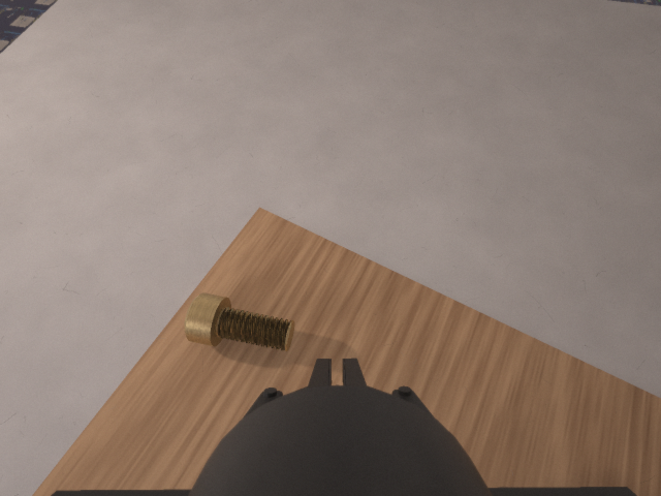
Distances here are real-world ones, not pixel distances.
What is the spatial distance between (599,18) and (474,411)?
1.631ft

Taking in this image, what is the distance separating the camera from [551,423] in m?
0.212

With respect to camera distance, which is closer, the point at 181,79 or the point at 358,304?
the point at 358,304

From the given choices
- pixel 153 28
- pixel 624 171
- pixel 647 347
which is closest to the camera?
pixel 647 347

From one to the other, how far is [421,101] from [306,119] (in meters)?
0.117

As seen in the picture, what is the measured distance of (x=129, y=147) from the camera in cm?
31.7

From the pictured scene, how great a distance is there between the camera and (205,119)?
13.20 inches

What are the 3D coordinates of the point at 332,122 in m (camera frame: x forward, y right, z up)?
(0.336, 0.001, 0.119)

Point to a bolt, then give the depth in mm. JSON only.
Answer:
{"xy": [233, 324], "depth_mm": 215}

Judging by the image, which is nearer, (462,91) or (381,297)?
(381,297)

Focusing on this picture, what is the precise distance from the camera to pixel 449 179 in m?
0.304

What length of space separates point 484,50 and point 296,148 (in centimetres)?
25.3

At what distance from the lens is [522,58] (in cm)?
38.9

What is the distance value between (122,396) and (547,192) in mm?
349

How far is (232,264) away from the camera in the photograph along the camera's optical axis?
26.1 cm

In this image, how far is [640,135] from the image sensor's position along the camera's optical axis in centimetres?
33.3

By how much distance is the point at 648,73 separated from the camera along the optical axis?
14.91 inches

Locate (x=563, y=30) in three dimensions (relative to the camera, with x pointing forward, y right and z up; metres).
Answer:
(0.416, 0.274, 0.255)
